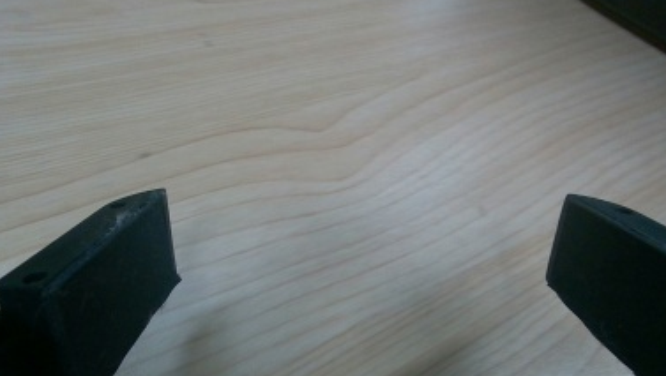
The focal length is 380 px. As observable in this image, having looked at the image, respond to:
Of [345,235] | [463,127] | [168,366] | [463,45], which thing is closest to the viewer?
[168,366]

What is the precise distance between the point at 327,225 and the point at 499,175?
70 mm

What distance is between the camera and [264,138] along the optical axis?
0.149 meters

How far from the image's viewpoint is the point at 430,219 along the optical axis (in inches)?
5.23

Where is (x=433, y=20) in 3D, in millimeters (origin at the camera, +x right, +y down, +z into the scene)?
(54, -91, 209)

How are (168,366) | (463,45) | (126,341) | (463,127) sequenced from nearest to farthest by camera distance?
(126,341) < (168,366) < (463,127) < (463,45)

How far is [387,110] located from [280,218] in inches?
2.71

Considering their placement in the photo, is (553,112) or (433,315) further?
(553,112)

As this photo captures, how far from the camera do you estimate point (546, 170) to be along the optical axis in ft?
0.494

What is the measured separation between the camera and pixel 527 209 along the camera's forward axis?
139mm

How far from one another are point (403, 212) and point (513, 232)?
1.50 inches

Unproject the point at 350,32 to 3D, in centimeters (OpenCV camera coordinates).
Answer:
(0.9, -7.9, 19.6)

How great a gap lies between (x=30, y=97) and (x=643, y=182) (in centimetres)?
24.7

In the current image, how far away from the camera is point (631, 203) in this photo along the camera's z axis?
0.144 m

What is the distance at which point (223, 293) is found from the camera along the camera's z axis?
11.2 centimetres

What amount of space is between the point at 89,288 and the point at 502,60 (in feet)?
0.644

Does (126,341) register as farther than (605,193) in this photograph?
No

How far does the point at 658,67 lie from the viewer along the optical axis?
19.9 cm

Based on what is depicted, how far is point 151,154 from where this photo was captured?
0.141 metres

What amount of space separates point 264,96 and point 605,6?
0.215 m

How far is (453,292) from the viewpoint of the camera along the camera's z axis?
118mm

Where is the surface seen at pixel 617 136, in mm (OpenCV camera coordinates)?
(122, -22, 166)
